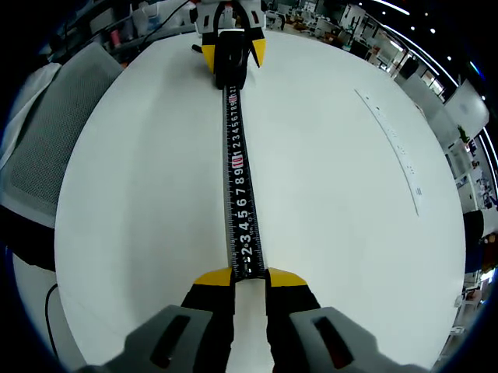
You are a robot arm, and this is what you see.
> how wide the tape measure is (cm)? No need to be exact. Number only.
2
